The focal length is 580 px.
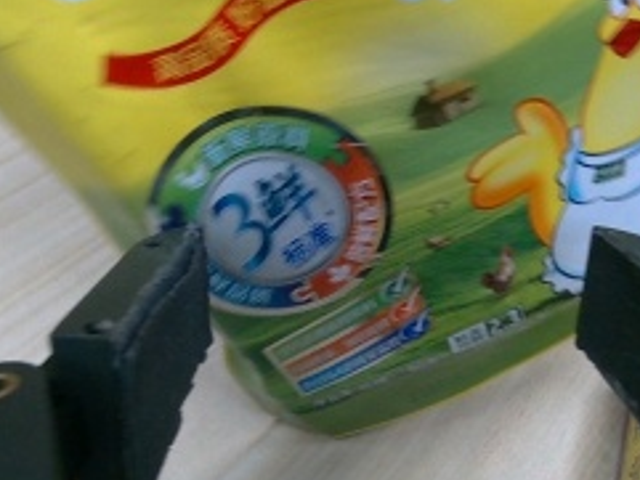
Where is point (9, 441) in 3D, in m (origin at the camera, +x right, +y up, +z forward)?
(-0.030, -0.020, 0.057)

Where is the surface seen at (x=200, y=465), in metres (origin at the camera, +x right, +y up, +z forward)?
(-0.032, -0.062, 0.160)

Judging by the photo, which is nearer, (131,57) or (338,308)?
(131,57)

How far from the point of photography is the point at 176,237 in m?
0.091

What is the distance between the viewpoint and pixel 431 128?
0.115 meters

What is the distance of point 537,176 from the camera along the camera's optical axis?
12.8 cm

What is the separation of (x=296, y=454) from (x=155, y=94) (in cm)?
10.6

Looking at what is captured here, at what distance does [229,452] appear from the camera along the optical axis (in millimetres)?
162

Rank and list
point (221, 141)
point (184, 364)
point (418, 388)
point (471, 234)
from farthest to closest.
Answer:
1. point (418, 388)
2. point (471, 234)
3. point (221, 141)
4. point (184, 364)

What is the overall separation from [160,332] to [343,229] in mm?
55

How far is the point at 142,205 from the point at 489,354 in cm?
9.6

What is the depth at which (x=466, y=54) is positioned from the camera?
0.358 feet

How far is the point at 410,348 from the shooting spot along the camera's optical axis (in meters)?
0.143

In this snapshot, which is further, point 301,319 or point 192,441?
point 192,441

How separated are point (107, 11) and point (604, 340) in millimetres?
99

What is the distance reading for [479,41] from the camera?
10.8 cm

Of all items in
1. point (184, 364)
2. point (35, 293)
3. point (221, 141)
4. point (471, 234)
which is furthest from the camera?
point (35, 293)

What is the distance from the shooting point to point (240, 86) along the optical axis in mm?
105

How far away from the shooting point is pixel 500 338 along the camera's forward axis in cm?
14.8

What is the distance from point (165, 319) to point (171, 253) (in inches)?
0.45

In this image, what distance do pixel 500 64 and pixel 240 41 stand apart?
0.167 ft

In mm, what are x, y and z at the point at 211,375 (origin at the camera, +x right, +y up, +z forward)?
(-32, -40, 173)

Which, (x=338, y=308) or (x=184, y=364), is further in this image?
(x=338, y=308)
